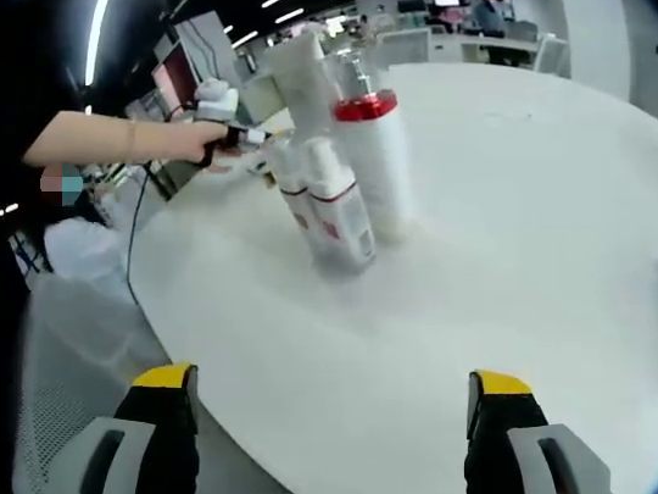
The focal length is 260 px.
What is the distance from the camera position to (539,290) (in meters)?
0.15

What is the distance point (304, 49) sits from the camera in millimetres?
138

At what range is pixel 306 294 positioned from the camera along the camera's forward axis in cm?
22.6

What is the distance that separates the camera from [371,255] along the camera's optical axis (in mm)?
212

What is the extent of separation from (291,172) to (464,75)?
765 mm

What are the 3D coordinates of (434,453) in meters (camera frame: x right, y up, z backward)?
(0.065, -0.124, -0.109)

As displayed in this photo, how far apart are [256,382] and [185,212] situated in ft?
1.30

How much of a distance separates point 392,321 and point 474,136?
318mm

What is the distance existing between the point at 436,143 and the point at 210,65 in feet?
2.22

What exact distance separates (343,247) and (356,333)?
67 millimetres

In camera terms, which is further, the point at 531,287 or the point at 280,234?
the point at 280,234

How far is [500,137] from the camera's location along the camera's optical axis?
303 mm

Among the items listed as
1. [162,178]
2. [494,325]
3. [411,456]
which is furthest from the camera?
[162,178]

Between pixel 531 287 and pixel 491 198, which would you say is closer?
pixel 531 287

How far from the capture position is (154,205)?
4.809ft

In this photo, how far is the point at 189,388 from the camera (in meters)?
0.08

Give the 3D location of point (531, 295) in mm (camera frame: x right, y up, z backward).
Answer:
(158, -37, -151)

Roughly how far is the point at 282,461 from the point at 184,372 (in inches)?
4.38

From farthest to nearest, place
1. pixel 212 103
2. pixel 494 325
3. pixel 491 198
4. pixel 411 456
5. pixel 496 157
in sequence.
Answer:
pixel 212 103 → pixel 496 157 → pixel 491 198 → pixel 494 325 → pixel 411 456

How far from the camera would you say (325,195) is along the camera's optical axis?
6.44 inches

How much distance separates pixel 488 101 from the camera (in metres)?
0.40

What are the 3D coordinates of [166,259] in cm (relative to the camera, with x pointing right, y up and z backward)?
(-26.4, -1.9, -35.9)

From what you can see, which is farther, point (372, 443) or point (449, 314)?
point (449, 314)
